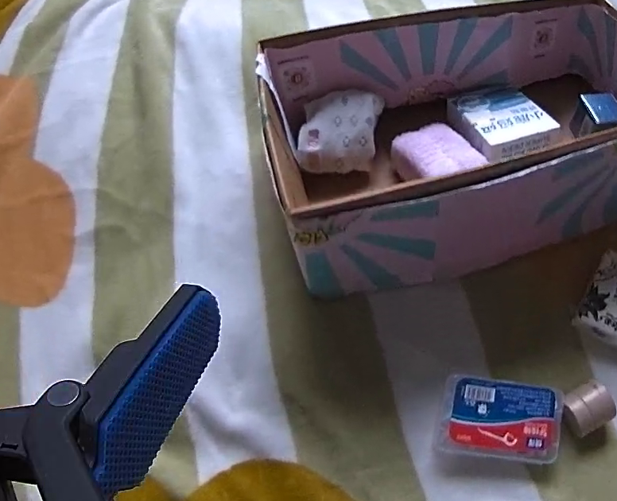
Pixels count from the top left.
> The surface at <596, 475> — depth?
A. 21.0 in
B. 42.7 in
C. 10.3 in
C.
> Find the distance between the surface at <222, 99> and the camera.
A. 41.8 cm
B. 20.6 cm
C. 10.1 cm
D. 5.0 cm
A.
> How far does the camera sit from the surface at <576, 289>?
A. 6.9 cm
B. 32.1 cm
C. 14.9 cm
B.
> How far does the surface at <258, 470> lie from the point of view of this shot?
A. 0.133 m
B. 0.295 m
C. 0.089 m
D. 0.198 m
B.
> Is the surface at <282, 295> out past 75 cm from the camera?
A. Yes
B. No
B.
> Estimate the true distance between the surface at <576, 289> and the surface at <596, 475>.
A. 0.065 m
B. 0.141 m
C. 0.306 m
B.
